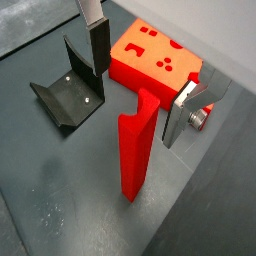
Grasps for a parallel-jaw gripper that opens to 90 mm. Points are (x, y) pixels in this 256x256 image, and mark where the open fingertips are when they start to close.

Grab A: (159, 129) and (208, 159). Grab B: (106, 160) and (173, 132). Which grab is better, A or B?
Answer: B

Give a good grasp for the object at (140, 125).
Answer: [[116, 120], [160, 149]]

